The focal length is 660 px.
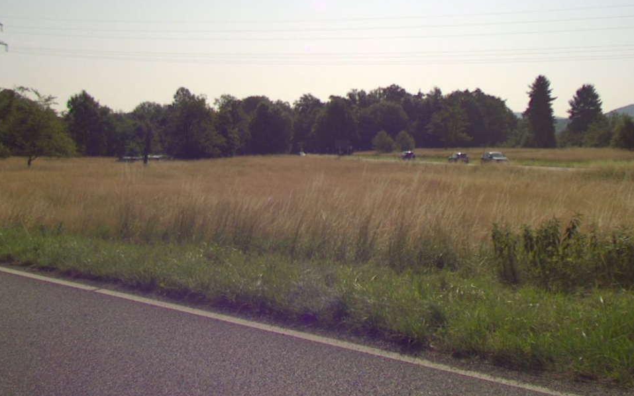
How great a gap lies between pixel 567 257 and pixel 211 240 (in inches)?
175

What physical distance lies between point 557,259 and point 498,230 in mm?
660

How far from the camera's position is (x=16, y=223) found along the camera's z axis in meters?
11.4

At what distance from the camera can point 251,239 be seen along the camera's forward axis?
353 inches

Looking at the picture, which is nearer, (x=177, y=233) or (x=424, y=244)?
(x=424, y=244)

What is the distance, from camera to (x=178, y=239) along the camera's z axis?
9281mm

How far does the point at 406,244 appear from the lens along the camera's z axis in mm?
7877

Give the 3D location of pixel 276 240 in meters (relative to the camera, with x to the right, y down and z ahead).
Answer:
(-0.59, 0.58, 9.50)

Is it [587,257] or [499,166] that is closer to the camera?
[587,257]

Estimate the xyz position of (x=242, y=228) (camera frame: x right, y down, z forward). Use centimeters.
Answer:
(-104, 41, 923)

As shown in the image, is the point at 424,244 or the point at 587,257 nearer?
the point at 587,257

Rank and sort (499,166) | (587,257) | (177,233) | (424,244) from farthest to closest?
(499,166), (177,233), (424,244), (587,257)

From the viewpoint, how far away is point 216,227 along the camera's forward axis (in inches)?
370

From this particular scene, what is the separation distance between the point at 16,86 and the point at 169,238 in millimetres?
51727

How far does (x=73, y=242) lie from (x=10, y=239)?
3.32 ft

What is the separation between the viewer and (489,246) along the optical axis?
8411 mm

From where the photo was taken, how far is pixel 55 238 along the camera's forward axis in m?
9.48

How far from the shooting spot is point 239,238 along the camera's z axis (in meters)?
9.23

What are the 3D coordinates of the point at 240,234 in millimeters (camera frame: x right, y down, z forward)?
(-1083, 494, 9261)

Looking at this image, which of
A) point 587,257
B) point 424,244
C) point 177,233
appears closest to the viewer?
point 587,257

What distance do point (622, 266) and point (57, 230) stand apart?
8154mm

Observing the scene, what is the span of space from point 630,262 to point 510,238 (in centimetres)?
121

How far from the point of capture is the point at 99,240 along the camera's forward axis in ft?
32.3
